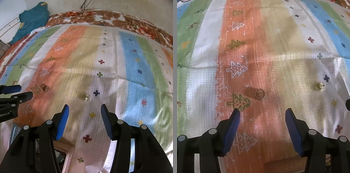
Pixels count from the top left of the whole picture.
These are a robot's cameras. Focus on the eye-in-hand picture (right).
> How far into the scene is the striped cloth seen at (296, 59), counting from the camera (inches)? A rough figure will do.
9 in
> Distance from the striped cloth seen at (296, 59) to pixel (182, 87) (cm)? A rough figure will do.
25 cm
